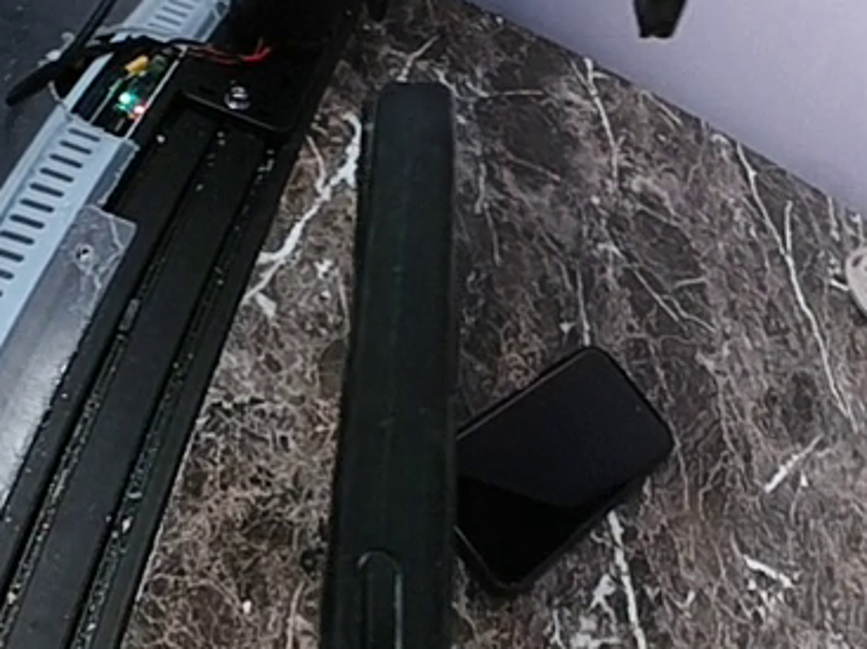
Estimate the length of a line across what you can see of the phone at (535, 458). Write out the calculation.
Actual span ≈ 7.4 cm
Edge pixels: (491, 409), (594, 523)
Span in the image = √((594 − 491)² + (523 − 409)²) = 154 px
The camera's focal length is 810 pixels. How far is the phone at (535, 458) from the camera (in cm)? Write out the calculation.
Depth = focal length × actual span ÷ span in the image = 810 × 7.4 ÷ 154 = 38.9 cm
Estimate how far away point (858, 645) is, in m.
0.403
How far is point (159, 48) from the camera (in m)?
0.445
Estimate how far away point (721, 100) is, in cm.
70.9
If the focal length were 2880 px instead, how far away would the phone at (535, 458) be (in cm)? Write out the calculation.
Depth = focal length × actual span ÷ span in the image = 2880 × 7.4 ÷ 154 = 138.4 cm
